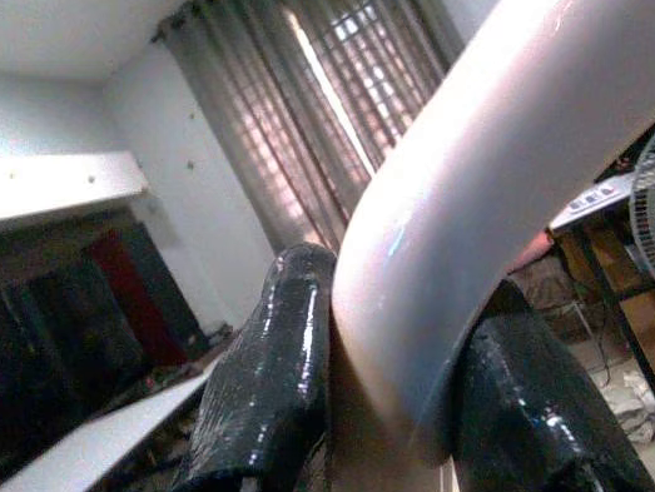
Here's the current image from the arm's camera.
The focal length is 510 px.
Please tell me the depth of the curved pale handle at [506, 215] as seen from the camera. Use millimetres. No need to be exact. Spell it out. Sixty-two millimetres
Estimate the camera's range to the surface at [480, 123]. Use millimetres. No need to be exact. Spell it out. Sixty-two millimetres
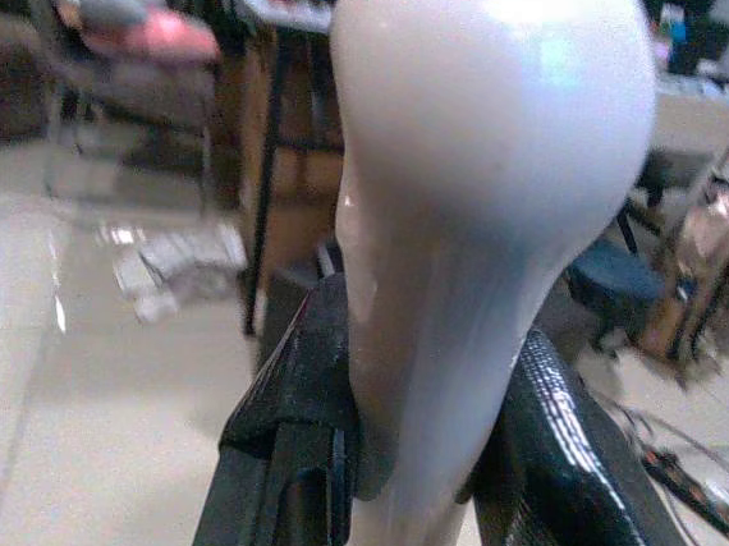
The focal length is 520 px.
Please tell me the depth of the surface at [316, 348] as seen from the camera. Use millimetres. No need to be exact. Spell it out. Seventy-two millimetres
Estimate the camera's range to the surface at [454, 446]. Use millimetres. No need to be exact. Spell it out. Sixty-two millimetres
